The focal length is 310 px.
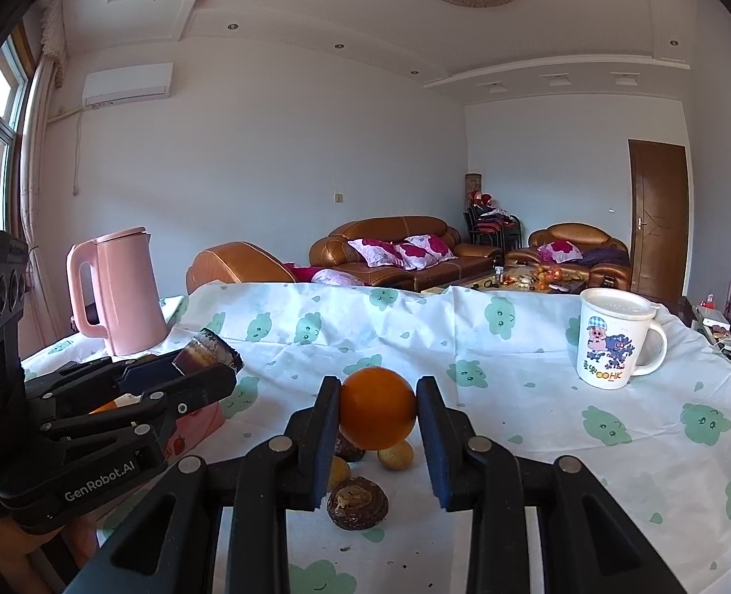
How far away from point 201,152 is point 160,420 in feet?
8.871

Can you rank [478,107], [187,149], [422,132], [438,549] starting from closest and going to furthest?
[438,549] → [187,149] → [422,132] → [478,107]

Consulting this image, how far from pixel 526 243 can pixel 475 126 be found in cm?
206.5

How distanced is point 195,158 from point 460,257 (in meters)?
2.882

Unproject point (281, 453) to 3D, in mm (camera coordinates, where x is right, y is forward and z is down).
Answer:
(-23, 72, 41)

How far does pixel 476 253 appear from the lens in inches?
133.40

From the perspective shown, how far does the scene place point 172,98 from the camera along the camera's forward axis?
1.786m

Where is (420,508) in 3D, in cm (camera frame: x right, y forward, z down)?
(3.5, 16.5, 14.0)

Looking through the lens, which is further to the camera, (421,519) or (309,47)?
(309,47)

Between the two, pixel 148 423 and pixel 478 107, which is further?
pixel 478 107

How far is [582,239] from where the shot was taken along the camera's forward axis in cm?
299.0

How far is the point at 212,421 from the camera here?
0.249 meters

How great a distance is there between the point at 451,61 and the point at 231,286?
3.871 metres

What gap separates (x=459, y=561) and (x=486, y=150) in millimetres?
5022

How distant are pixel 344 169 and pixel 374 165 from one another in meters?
0.434

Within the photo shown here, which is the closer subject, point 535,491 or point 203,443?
point 535,491

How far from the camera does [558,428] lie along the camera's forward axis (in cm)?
21.8

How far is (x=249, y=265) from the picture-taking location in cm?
141.1

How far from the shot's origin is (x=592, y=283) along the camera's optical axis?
7.721 feet

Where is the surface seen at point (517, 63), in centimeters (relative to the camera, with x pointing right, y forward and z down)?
(179.5, 253.8, -285.8)

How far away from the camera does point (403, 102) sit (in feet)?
11.098

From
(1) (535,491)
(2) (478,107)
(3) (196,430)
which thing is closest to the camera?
(1) (535,491)

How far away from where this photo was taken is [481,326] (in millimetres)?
397
